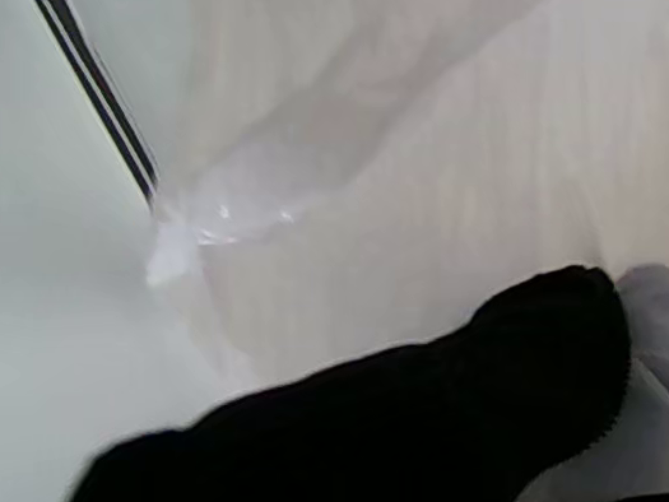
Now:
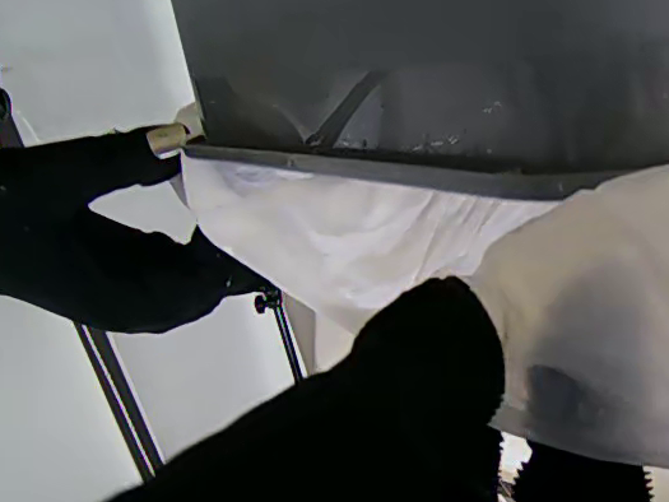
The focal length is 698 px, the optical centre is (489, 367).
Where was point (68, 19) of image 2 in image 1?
out of view
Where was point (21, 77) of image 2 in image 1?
out of view
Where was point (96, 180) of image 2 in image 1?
out of view
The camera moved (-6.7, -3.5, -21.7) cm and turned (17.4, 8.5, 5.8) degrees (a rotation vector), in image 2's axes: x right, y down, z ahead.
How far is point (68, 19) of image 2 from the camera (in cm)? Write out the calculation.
In image 1: out of view, so can't triangulate
Estimated depth ≈ 109.3 cm
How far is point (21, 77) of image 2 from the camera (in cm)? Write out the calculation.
In image 1: out of view, so can't triangulate
Estimated depth ≈ 107.7 cm
